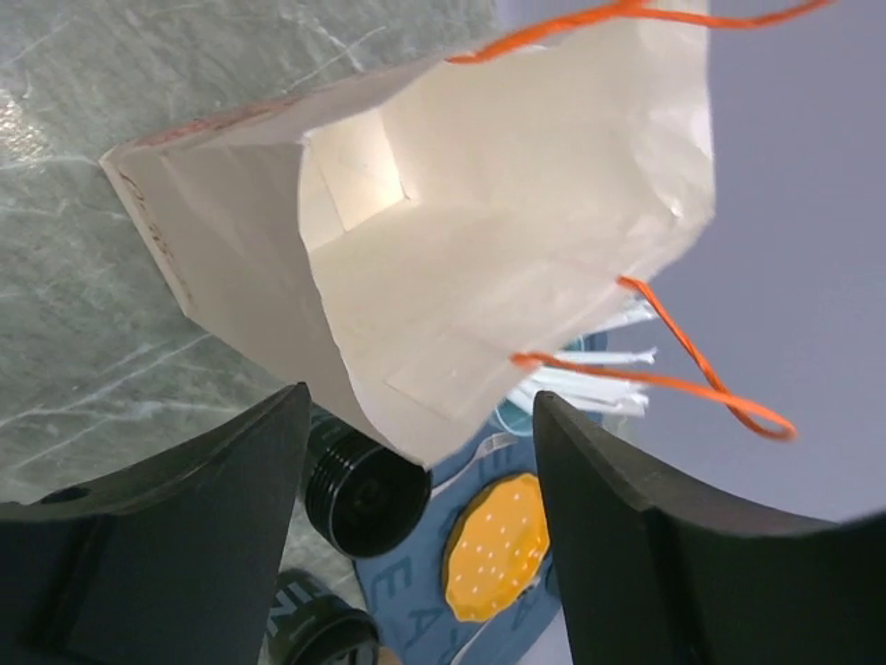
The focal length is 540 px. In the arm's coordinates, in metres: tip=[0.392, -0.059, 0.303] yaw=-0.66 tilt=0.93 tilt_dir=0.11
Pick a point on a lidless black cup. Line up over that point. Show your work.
Lidless black cup: pixel (364, 495)
Where the gripper would land: (329, 360)
Error right in the picture: about 0.130 m
Error up in the picture: about -0.188 m
Picture right, in the arm's axes = (cos(yaw), sin(yaw)) = (cos(-0.66), sin(-0.66)) = (0.790, -0.613)
Picture up, in the arm's axes = (-sin(yaw), cos(yaw)) = (0.613, 0.790)
Move = error right * picture right + error up * picture up = 0.130 * (0.790, -0.613) + (-0.188) * (0.613, 0.790) = (-0.013, -0.228) m
Target = tip + move = (0.392, -0.059) + (-0.013, -0.228) = (0.379, -0.287) m
Distance to move = sqrt((-0.013)^2 + (-0.228)^2) = 0.228 m
Already lined up (within 0.02 m)? 0.228 >= 0.02, so no
